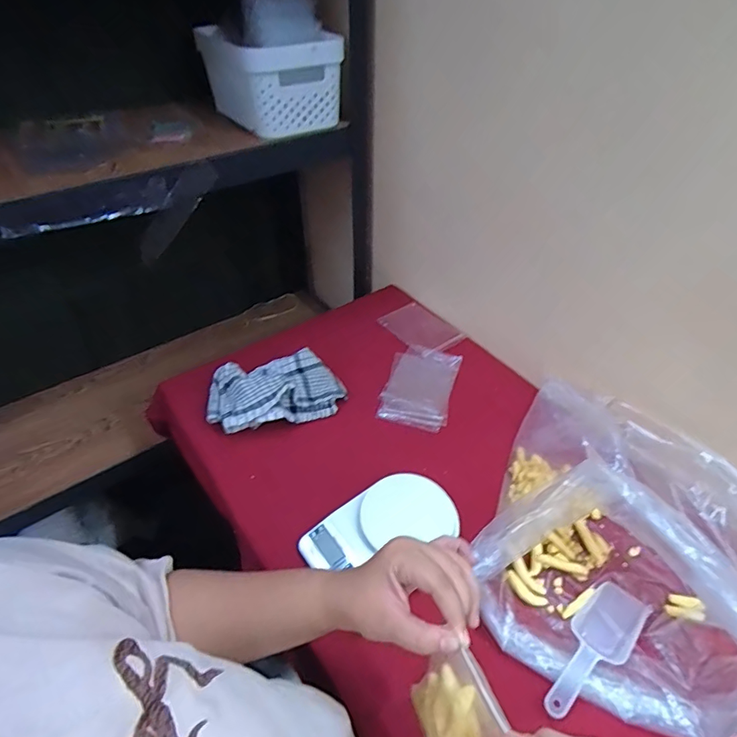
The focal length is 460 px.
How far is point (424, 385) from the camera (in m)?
0.751
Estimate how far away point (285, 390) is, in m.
0.673
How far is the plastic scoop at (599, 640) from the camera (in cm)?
46.9
